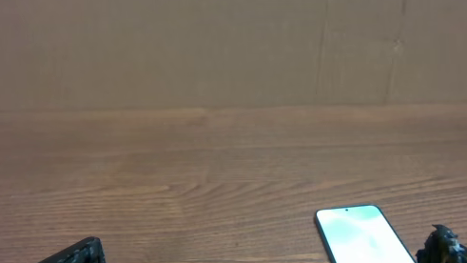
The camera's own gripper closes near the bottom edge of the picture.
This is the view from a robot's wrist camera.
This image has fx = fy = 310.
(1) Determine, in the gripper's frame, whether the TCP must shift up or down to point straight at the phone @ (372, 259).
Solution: Down
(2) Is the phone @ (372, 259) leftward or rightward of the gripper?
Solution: Right
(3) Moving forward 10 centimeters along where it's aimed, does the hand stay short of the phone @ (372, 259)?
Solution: Yes
